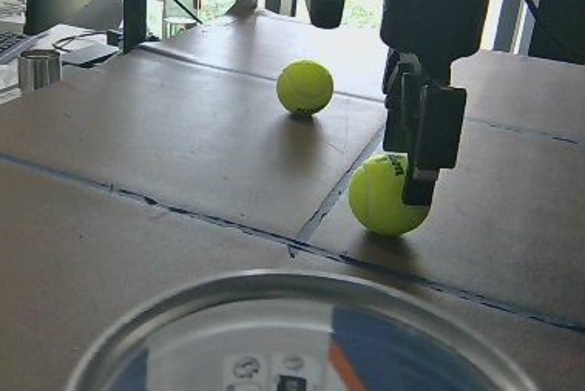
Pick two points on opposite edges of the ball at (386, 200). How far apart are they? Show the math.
Physical span ≈ 6.4 cm
Edges: (369, 159), (400, 233)
Span in pixels = √((400 − 369)² + (233 − 159)²) = 80 px
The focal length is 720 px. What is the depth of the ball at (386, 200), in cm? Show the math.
Depth = focal length × physical span / span in pixels = 720 × 6.4 / 80 = 57.6 cm
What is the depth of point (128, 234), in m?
0.573
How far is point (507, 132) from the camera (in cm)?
85.4
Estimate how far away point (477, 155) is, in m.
0.779
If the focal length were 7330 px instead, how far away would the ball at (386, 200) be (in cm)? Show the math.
Depth = focal length × physical span / span in pixels = 7330 × 6.4 / 80 = 586.4 cm
